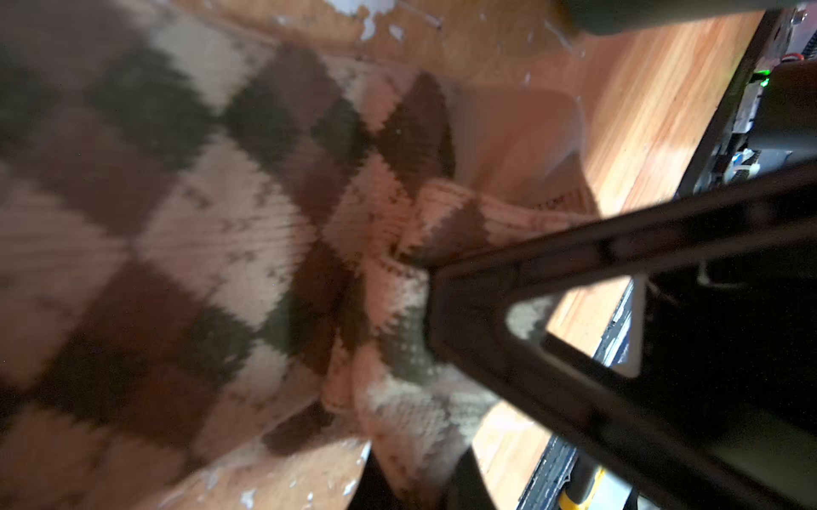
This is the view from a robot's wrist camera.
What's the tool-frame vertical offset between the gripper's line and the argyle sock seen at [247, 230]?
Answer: 6.2 cm up.
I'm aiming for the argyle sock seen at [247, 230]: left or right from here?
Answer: Left, that's it.
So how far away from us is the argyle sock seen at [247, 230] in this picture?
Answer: 6.3 cm.
